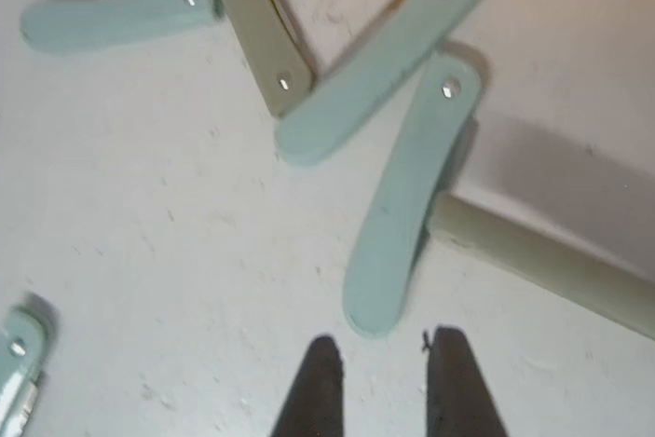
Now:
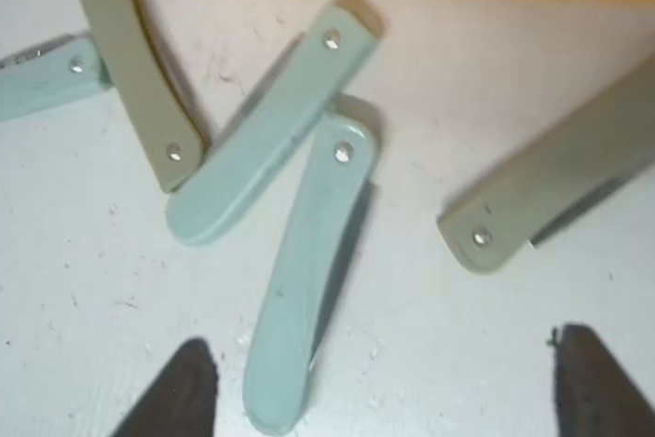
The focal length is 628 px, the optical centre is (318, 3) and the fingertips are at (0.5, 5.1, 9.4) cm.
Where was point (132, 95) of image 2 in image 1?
[245, 26]
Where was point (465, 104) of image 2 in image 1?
[563, 53]
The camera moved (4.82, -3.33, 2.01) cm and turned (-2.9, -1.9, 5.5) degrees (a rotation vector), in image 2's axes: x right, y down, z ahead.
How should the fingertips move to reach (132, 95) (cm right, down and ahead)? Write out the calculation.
Match in image 1: (245, 26)
Lens distortion: small
Corrected for the turn = (245, 26) rotated by (2.9, 1.9, -5.5) degrees = (267, 0)
Shift in x = 267 - 132 = 135 px
Pixels from centre = 267 - 318 = -51 px
Depth = (focal length * move right - pixels from centre * move ahead) / shift = (628 * 4.82 - (-51) * 2.01) / 135 = (3026.96 - (-102.51)) / 135 = 3129.47 / 135 = 23.2 cm
Right of the camera ~ -6.9 cm
Down from the camera ~ 3.2 cm
From the fingertips = (right, down, depth) - fingertips = (-6.9, 3.2, 23.2) - (0.5, 5.1, 9.4) = (-7.4, -1.9, 13.8) cm
Is that point where the fingertips would close? no
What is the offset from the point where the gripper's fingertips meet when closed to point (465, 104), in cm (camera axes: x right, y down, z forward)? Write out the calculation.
Match in image 1: (563, 53)
Lens distortion: small
Corrected for the turn = (563, 53) rotated by (2.9, 1.9, -5.5) degrees = (589, -3)
Shift in x = 589 - 465 = 124 px
Pixels from centre = 589 - 318 = 271 px
Depth = (focal length * move right - pixels from centre * move ahead) / shift = (628 * 4.82 - 271 * 2.01) / 124 = (3026.96 - 544.71) / 124 = 2482.25 / 124 = 20.0 cm
Right of the camera ~ 4.7 cm
Down from the camera ~ 3.0 cm
From the fingertips = (right, down, depth) - fingertips = (4.7, 3.0, 20.0) - (0.5, 5.1, 9.4) = (4.2, -2.1, 10.6) cm
Is that point where the fingertips would close? no
